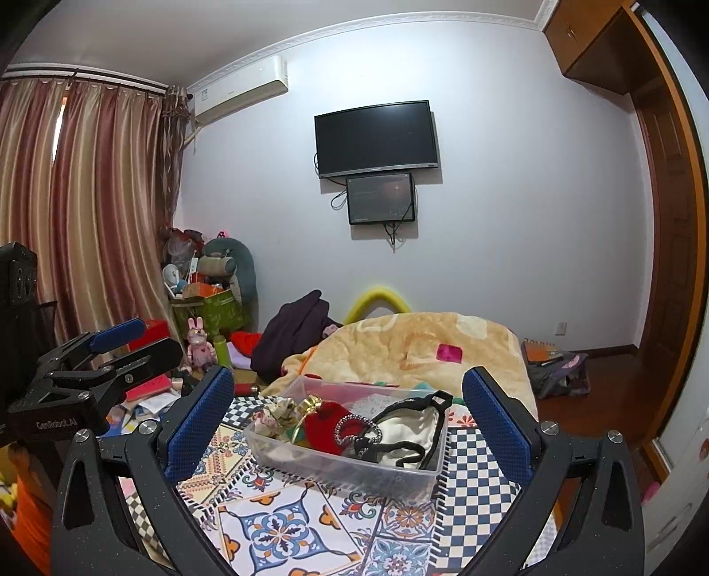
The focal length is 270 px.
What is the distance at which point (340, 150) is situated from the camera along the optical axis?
151.6 cm

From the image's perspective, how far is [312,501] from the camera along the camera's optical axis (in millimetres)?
277

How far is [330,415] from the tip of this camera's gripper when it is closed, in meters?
0.249

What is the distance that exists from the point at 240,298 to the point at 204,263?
0.410m

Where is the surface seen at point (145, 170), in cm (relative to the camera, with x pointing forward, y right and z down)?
(154.9, -157.3, -96.3)

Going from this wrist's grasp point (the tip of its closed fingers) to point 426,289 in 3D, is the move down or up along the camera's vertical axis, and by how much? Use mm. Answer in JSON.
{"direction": "up", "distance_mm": 68}

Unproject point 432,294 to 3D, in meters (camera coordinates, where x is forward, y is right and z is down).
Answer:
(1.661, 0.536, 0.005)

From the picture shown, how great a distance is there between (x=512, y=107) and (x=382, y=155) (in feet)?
3.103

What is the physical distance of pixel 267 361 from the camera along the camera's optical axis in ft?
3.263

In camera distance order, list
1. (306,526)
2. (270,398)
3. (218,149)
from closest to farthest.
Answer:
(306,526) < (270,398) < (218,149)

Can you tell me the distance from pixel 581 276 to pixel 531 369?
0.766m

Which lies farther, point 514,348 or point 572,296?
point 572,296

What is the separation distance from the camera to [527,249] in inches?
55.46

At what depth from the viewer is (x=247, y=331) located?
1.998 meters

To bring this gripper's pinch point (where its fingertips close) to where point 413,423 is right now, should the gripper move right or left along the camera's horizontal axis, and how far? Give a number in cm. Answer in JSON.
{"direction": "right", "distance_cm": 8.8}

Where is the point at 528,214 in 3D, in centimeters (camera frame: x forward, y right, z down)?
(135.4, 110.5, -48.4)

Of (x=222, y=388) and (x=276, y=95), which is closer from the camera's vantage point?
(x=222, y=388)

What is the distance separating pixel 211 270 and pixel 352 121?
139.6 centimetres

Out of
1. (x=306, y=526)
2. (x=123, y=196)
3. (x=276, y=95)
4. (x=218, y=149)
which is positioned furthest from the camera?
(x=218, y=149)

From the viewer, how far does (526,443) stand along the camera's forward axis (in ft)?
0.201

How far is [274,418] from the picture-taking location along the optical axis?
1.148 ft

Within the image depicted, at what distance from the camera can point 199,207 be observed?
1986mm

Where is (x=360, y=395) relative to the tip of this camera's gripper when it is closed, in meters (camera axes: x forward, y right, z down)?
(0.294, 0.021, 0.127)

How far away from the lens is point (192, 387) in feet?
2.592

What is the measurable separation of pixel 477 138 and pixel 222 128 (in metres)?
1.889

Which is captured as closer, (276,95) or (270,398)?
(270,398)

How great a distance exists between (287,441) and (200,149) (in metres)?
2.401
